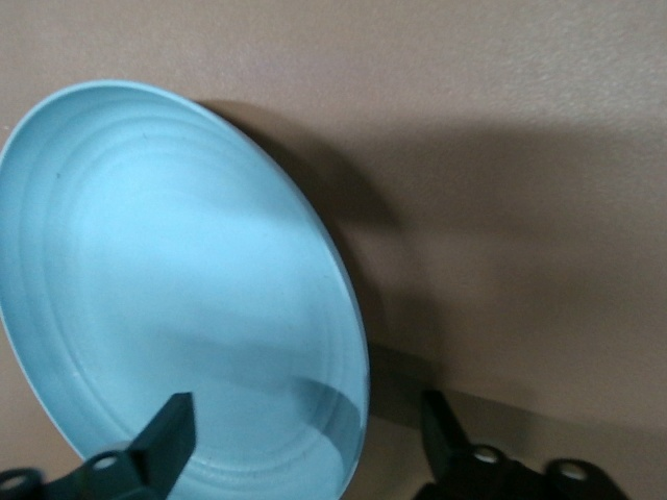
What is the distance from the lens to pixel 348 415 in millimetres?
160

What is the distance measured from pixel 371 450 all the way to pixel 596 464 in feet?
0.268

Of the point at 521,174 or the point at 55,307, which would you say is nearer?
the point at 521,174

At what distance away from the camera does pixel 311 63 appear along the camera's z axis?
135mm

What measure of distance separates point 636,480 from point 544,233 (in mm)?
86

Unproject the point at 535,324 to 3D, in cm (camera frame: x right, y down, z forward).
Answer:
(6.4, 2.3, 12.8)

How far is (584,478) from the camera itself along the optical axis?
9.3 centimetres

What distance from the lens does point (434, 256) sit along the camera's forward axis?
5.36 inches

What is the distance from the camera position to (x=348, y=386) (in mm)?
158

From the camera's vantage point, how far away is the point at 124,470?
0.335 ft

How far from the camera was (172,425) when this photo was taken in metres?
0.130

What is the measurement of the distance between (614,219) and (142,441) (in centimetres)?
14.9

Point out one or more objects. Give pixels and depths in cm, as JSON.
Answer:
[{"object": "light blue plate", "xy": [178, 281], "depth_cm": 18.6}]

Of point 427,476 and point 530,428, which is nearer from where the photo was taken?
point 530,428

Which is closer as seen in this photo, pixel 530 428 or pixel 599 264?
pixel 599 264

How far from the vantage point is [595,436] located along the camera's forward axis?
130 mm

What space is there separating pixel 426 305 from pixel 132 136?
138mm

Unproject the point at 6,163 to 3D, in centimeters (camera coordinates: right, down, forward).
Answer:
(-14.8, -4.0, 17.9)
